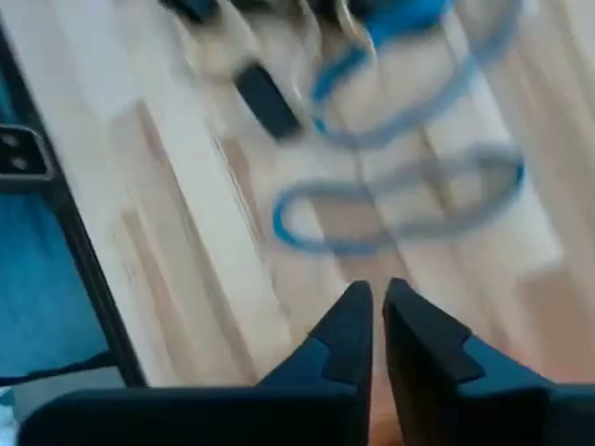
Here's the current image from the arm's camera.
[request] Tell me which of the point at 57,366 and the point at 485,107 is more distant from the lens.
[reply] point at 57,366
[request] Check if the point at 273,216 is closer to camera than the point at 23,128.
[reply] Yes
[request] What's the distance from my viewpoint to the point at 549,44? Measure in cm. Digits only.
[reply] 22.8
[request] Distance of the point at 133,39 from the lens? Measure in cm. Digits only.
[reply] 32.6
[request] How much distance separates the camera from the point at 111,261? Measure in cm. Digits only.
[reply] 34.6
